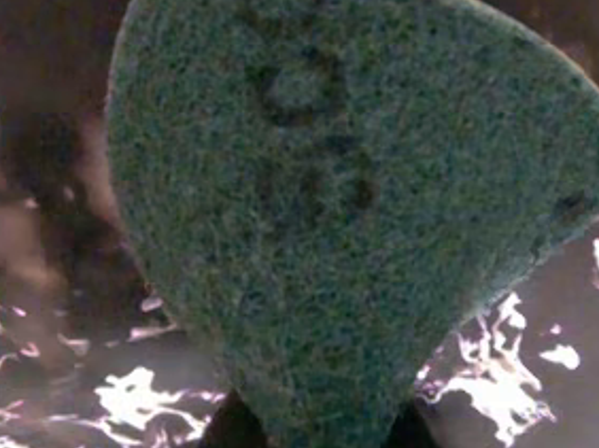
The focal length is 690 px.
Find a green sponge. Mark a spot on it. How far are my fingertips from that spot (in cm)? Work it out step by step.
Where the fingertips would meet: pixel (309, 400), depth ≈ 9.5 cm
Green sponge: pixel (370, 147), depth ≈ 7.3 cm
Forward = object depth − fingertip depth = 7.3 − 9.5 = -2.2 cm
Right of the fingertips ≈ 0.7 cm
Down from the fingertips ≈ -3.5 cm
Total distance = √(forward² + right² + down²) = √((-2.2)² + 0.7² + (-3.5)²) = 4.2 cm
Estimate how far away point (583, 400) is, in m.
0.110
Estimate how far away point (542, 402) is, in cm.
10.9
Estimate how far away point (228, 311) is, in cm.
7.8
